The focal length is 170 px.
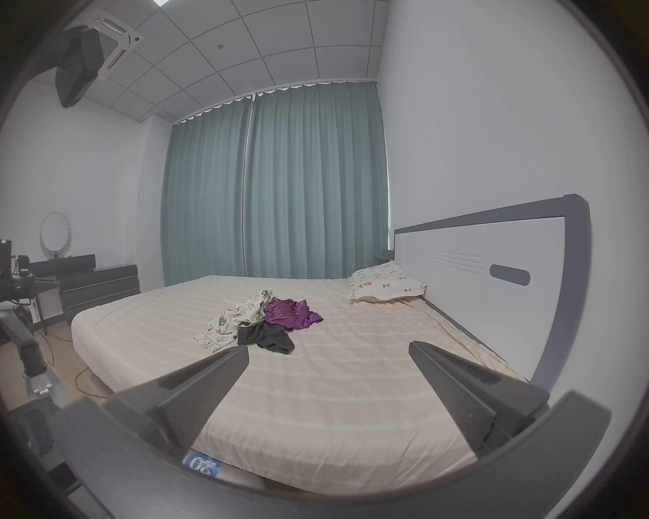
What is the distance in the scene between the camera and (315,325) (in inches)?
27.78

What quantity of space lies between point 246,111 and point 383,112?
71.47 inches

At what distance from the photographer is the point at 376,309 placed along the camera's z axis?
2.773ft

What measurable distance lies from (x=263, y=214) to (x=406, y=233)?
1562 mm

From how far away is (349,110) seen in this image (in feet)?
5.672

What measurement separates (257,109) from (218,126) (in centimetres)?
63.3

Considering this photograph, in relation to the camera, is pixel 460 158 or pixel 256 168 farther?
pixel 256 168

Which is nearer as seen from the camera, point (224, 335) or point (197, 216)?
point (224, 335)

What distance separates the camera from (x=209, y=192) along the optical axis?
2018 mm

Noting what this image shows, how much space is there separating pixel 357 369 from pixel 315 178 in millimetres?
1896

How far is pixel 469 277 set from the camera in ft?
1.743

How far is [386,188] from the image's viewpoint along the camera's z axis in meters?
1.800

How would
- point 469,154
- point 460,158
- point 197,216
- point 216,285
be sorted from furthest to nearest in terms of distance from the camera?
point 197,216, point 216,285, point 460,158, point 469,154

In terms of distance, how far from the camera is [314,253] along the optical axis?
196.5cm

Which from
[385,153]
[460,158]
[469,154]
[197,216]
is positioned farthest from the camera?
[197,216]

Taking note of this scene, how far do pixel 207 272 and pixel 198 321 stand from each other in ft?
5.857

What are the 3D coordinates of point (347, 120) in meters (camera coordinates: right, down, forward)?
(0.283, -1.678, 1.749)

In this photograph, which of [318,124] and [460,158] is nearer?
[460,158]

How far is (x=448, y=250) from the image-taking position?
2.238 ft

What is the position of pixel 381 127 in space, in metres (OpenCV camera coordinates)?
(0.690, -1.580, 1.718)

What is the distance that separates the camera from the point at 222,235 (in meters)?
2.061

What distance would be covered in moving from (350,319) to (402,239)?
2.945ft

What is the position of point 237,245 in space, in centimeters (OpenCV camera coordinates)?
(-106.9, -18.7, 204.4)
